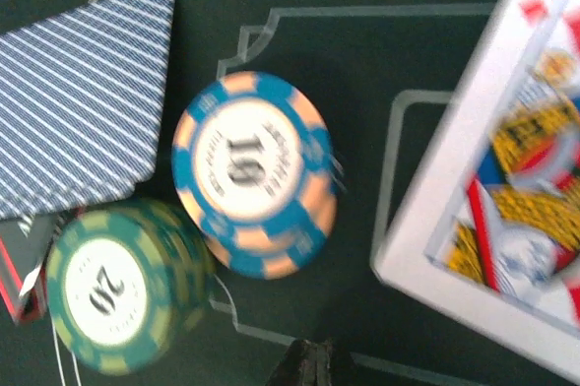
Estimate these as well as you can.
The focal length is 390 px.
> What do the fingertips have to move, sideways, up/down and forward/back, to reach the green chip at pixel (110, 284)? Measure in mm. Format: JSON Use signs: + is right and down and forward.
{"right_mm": -51, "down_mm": -18, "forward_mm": 6}
